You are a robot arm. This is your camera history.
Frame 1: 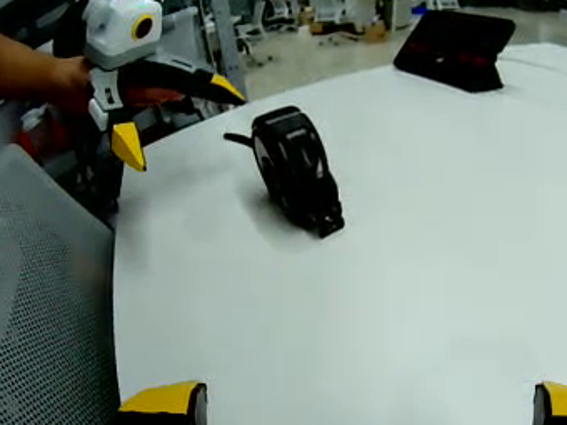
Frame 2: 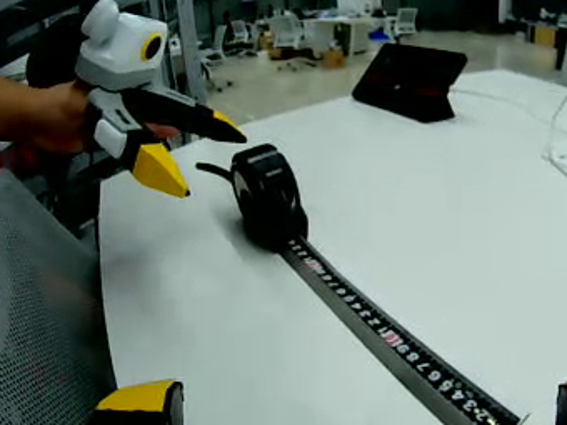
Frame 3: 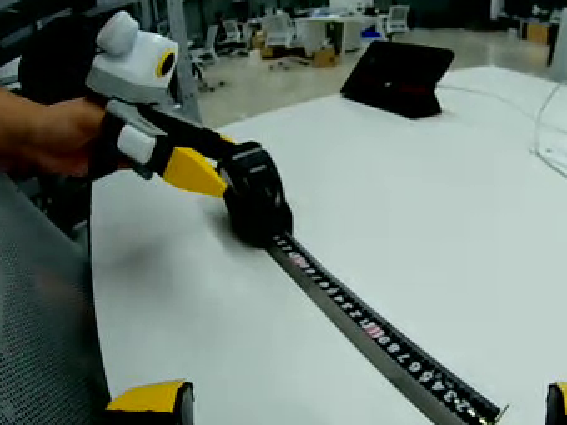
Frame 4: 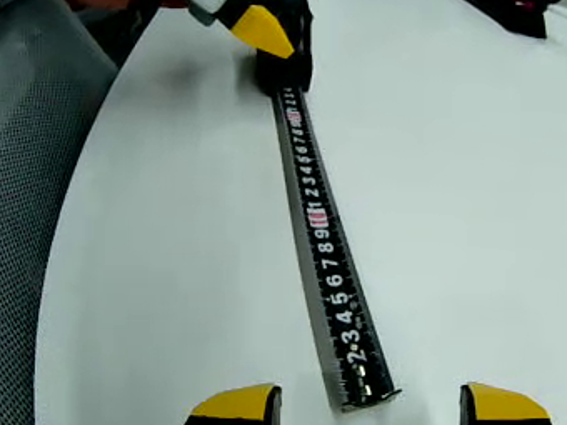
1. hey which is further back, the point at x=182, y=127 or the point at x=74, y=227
the point at x=182, y=127
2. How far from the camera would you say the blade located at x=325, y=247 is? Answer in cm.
about 18.5 centimetres
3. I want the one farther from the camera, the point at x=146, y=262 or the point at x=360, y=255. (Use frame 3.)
the point at x=146, y=262
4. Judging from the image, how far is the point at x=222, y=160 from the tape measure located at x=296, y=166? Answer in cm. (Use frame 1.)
about 18.9 centimetres
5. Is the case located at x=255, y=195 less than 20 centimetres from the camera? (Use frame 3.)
no
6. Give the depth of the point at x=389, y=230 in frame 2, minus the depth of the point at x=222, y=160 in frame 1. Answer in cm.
-11.1 centimetres
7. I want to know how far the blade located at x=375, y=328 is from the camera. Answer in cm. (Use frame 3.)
about 22.1 centimetres
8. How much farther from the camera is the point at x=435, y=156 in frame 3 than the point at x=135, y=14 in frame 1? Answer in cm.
13.5 centimetres
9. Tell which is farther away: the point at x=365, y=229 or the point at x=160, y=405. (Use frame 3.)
the point at x=365, y=229
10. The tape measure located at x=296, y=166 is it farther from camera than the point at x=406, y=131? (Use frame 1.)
no
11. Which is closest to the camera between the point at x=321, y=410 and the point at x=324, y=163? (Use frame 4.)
the point at x=321, y=410
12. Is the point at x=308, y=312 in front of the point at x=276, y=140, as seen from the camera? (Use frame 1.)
yes
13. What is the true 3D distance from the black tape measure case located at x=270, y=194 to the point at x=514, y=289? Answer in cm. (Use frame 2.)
about 22.0 centimetres
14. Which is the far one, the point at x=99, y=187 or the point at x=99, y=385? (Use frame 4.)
the point at x=99, y=187
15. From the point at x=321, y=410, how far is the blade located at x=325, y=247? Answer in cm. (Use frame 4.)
about 8.4 centimetres
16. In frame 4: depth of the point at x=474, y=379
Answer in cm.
about 14.0 centimetres
